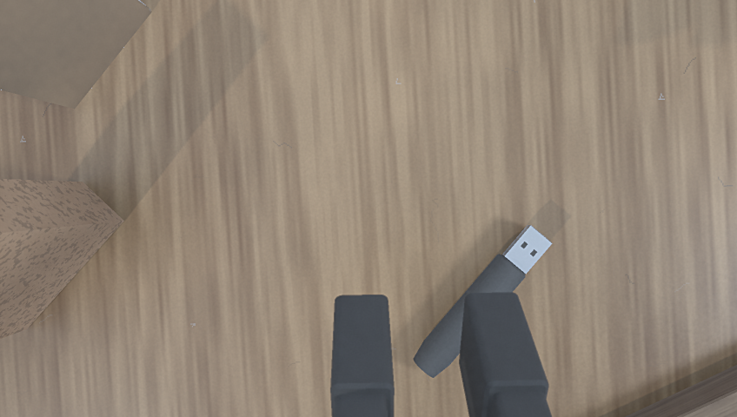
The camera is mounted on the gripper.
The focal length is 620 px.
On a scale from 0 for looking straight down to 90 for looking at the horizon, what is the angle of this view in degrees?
3
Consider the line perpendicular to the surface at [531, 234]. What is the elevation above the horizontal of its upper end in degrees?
89
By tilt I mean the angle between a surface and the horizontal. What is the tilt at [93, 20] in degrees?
90
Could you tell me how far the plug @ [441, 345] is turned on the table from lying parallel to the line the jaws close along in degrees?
49
